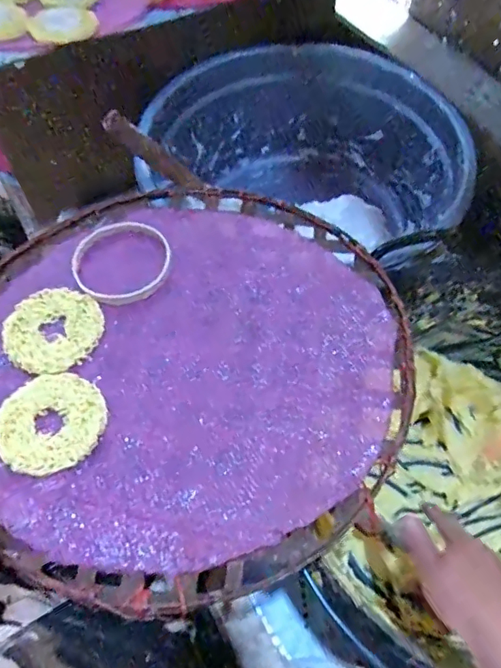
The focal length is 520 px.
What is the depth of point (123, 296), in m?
0.480
